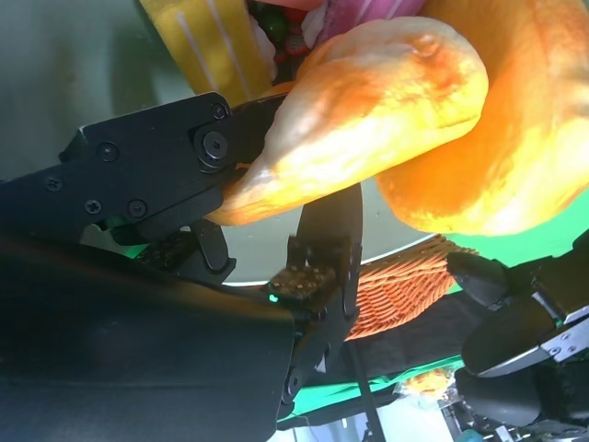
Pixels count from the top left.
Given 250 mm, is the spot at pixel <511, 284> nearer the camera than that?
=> yes
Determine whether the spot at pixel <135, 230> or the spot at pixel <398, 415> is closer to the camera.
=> the spot at pixel <135, 230>
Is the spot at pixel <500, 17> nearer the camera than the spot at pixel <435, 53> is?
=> no
